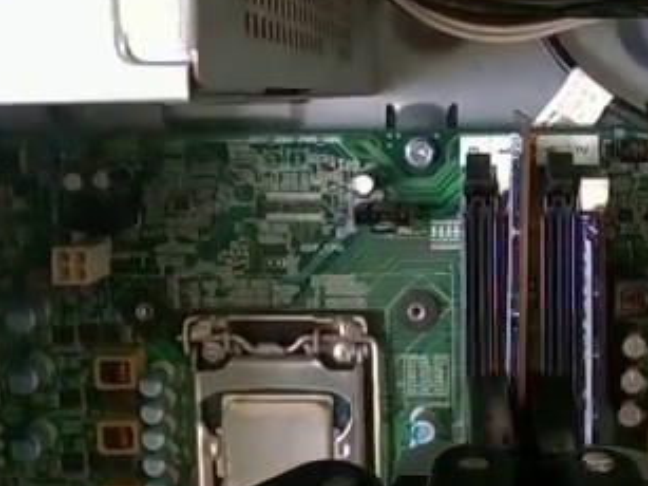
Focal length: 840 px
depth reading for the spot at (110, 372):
24 centimeters.
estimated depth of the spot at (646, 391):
22 centimeters.
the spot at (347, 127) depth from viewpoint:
23 centimeters.
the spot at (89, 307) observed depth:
25 centimeters.
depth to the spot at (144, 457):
25 centimeters.
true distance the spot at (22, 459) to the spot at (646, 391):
18 centimeters.
